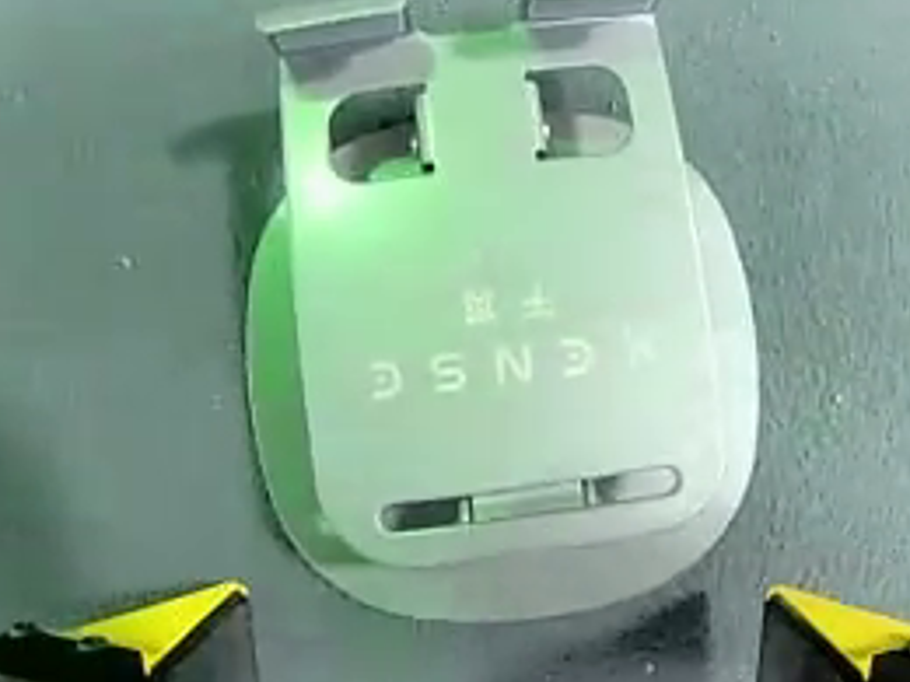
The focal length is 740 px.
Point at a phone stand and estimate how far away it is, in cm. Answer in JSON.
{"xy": [488, 337], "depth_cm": 10.2}
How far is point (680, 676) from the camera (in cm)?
11.7
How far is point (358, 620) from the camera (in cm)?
11.7
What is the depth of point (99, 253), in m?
0.12
